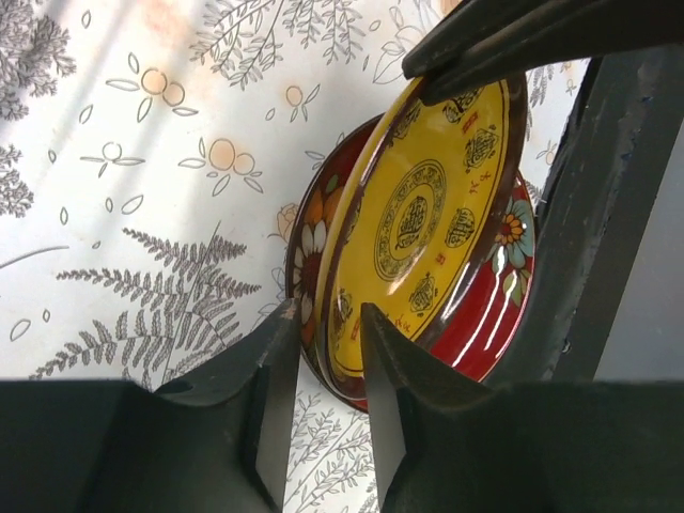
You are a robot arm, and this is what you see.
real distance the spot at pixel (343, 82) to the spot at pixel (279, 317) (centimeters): 13
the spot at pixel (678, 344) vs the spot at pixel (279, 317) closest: spot at pixel (279, 317)
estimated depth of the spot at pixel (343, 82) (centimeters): 20
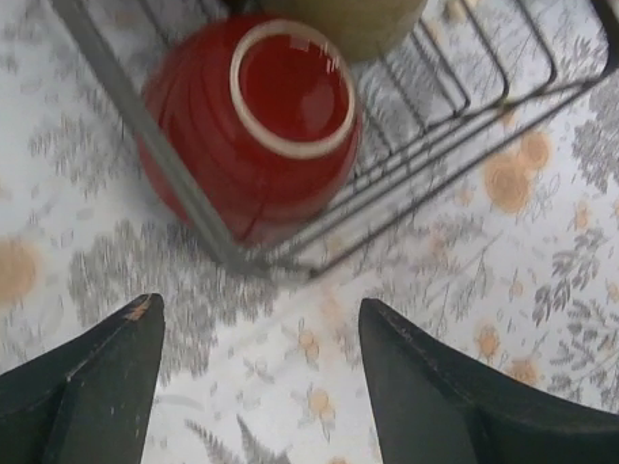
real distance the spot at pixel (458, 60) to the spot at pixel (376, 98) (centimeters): 8
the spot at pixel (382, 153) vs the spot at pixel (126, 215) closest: spot at pixel (126, 215)
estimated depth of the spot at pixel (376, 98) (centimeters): 36
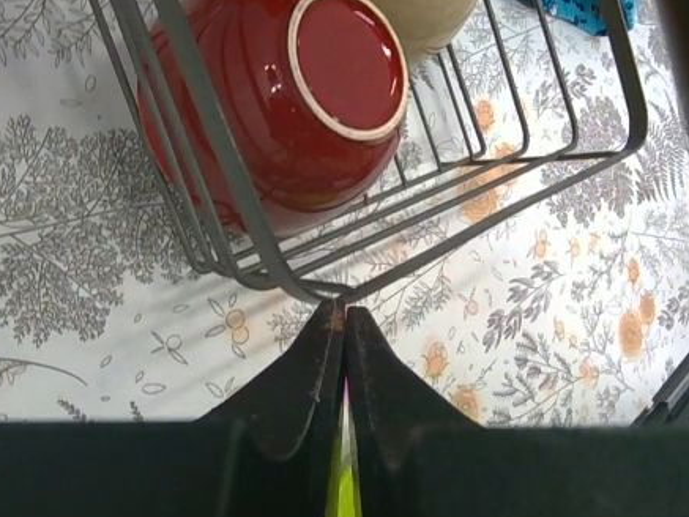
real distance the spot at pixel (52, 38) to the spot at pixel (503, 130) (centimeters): 30
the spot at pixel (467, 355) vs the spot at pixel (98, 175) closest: spot at pixel (98, 175)
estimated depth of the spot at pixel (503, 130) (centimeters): 43
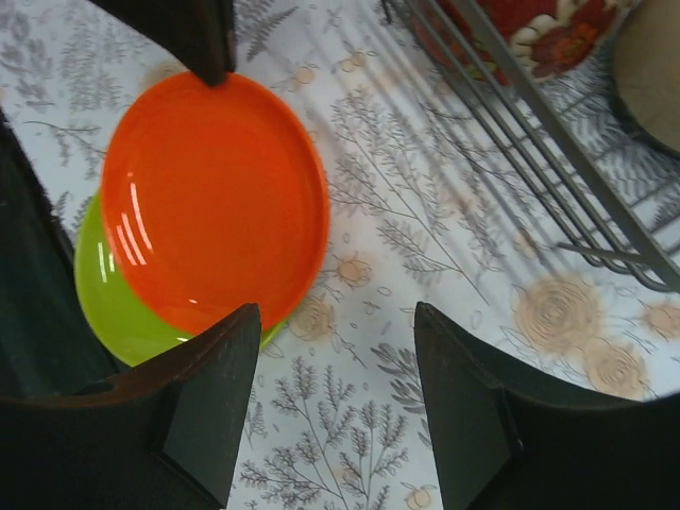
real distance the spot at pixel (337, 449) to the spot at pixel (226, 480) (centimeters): 15
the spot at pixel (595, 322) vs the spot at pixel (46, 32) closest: spot at pixel (595, 322)
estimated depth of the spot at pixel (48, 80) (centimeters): 31
